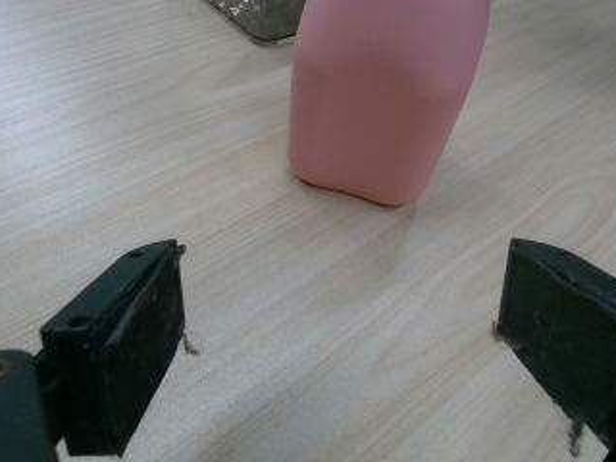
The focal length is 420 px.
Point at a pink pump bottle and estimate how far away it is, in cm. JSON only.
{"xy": [387, 52], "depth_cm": 14.3}
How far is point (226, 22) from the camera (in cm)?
29.5
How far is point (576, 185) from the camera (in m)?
0.221
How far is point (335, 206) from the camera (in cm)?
19.4
